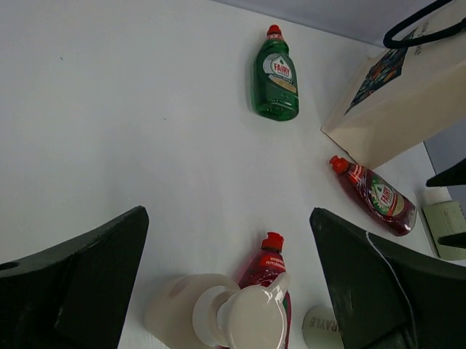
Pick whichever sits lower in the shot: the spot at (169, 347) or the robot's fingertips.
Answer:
the spot at (169, 347)
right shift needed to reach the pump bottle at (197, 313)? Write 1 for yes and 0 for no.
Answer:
0
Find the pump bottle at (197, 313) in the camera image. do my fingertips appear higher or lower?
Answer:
higher
